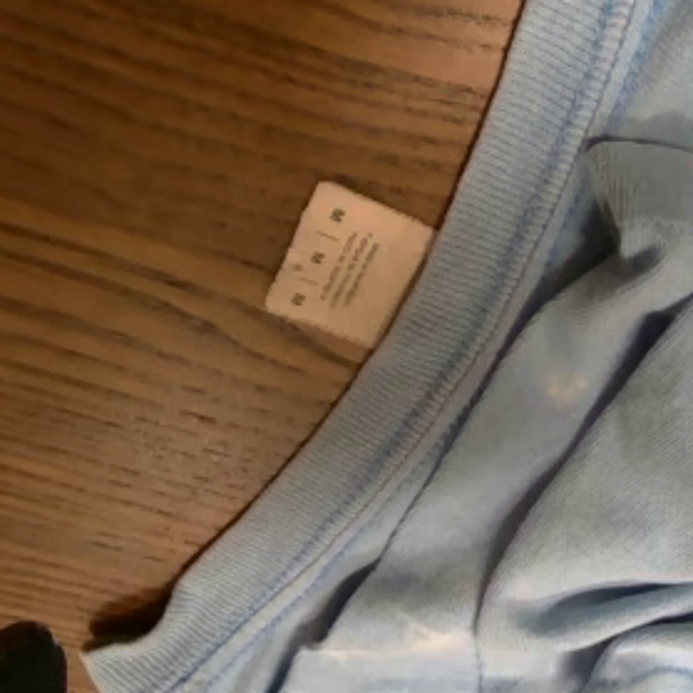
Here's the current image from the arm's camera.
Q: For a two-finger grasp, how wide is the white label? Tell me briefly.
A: My estimate is 2 cm.
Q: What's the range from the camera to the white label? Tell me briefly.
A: The camera is 15 cm from the white label.
